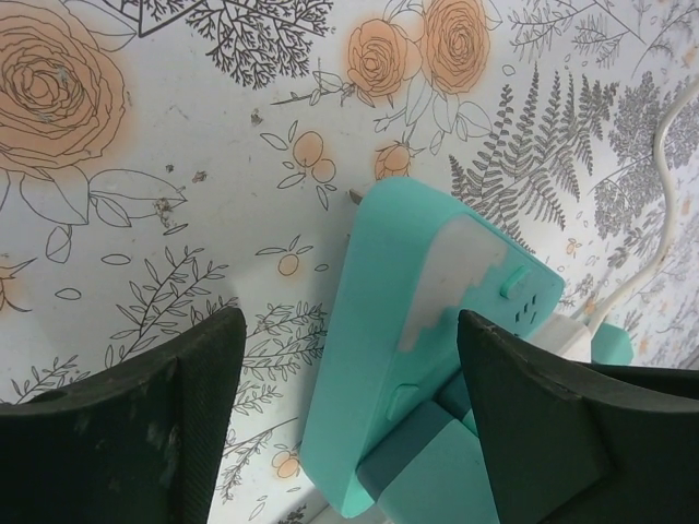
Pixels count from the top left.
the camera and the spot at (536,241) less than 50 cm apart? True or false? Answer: true
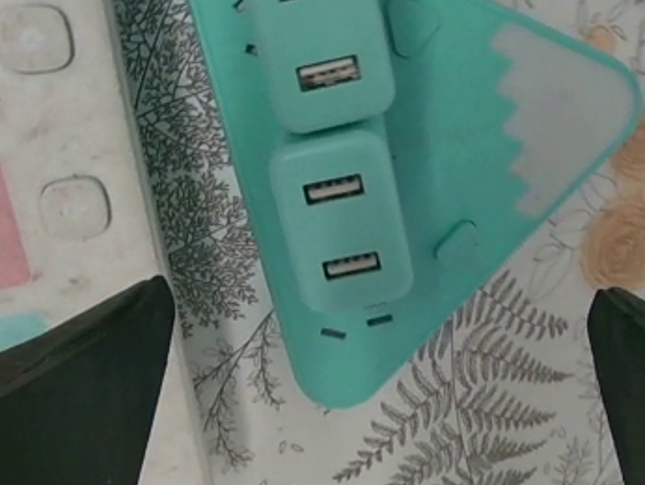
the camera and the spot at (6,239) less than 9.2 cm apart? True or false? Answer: false
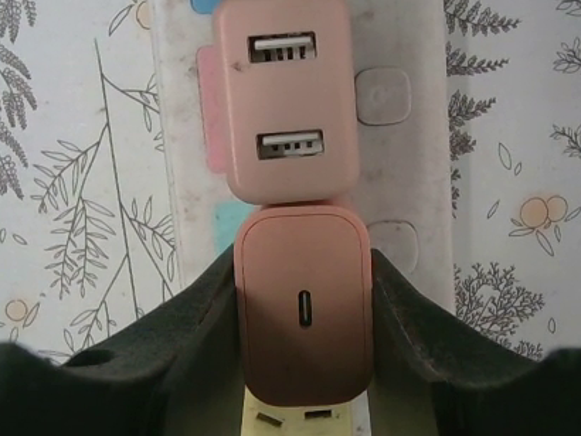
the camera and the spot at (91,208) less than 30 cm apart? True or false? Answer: true
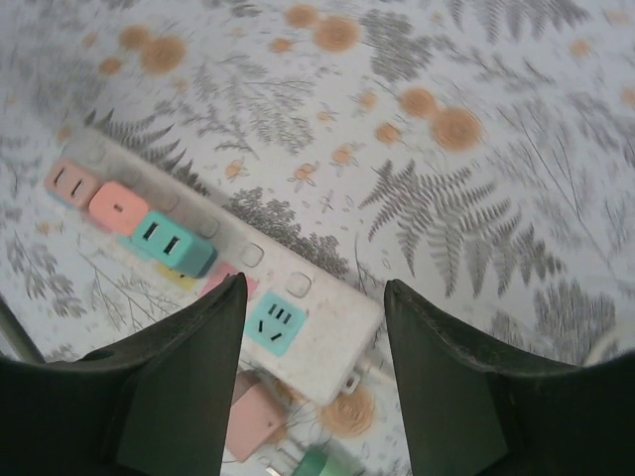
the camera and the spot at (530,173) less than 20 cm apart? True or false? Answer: false
